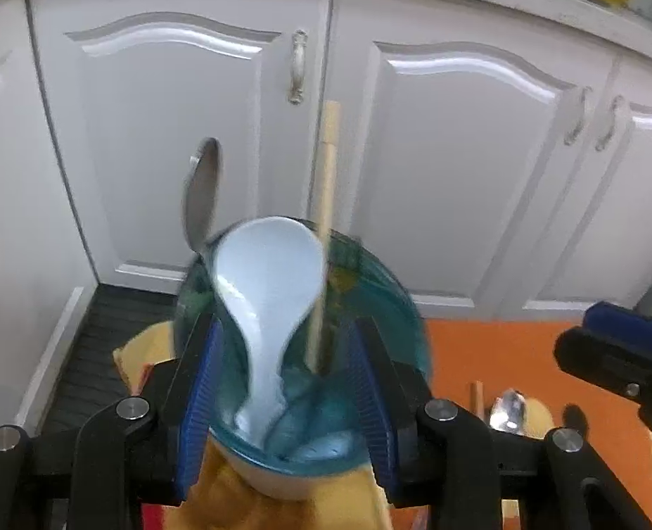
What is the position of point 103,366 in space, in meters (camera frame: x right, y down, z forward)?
(-0.449, 0.218, 0.791)

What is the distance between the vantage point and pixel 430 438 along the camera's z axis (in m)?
0.078

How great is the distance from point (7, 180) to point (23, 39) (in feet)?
0.707

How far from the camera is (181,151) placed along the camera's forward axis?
2.112 feet

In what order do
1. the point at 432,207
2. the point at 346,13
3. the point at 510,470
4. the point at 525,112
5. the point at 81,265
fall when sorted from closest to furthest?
the point at 510,470
the point at 346,13
the point at 525,112
the point at 432,207
the point at 81,265

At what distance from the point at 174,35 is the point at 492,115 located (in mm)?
473

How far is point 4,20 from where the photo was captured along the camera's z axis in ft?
1.304

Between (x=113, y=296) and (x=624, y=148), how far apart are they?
1100 millimetres

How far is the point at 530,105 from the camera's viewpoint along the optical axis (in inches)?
22.58

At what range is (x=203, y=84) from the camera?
0.560m

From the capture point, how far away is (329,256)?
228 mm

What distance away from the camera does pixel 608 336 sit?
14.0 cm

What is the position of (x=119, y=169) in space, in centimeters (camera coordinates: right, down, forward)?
(-35.2, -16.0, 66.7)

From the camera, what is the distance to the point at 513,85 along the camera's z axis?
55.2cm

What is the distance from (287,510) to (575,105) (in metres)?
0.659

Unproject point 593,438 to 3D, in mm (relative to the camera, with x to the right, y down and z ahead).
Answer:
(228, 150, 295)

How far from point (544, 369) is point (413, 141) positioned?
404 mm

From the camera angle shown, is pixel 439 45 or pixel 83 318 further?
pixel 83 318

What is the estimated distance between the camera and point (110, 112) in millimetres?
585

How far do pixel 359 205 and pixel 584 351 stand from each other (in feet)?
1.959

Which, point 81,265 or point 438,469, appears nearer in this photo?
point 438,469

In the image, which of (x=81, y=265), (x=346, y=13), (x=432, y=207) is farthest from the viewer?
(x=81, y=265)

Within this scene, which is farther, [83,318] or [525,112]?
[83,318]
